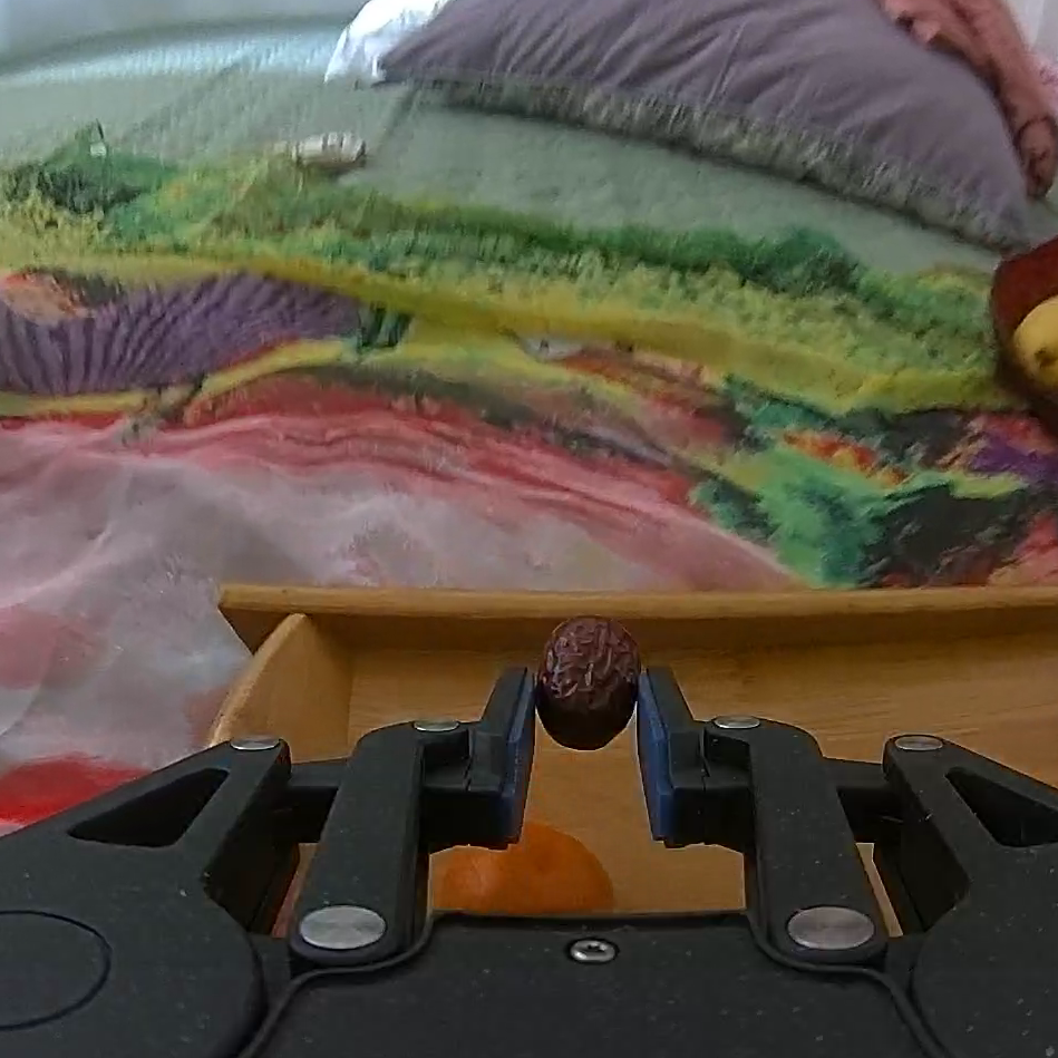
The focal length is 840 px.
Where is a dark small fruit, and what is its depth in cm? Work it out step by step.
Pixel: (592, 656)
Endpoints: (576, 749), (597, 619)
Size in the image = sqrt((597 - 576)^2 + (749 - 619)^2) = 132 px
Actual size ≈ 2.4 cm
Distance from the camera = focal length * actual size / size in the image = 840 * 2.4 / 132 = 15.3 cm
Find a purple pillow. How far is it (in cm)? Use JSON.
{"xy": [697, 31], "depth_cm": 71.9}
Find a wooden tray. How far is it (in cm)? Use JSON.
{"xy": [1019, 676], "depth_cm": 27.8}
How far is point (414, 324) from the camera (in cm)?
41.7
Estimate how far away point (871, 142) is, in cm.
69.7
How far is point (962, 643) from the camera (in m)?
0.287
